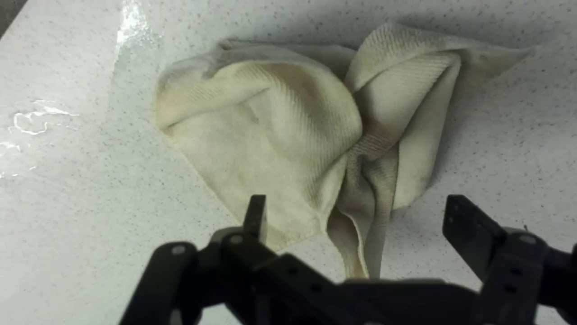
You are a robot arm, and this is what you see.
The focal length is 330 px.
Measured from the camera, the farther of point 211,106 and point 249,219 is point 211,106.
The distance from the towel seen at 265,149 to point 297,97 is 7.2 centimeters.
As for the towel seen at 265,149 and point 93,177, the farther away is point 93,177.
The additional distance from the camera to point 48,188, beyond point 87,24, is 8.5 centimeters.
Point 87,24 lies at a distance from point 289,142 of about 15.9 centimeters.
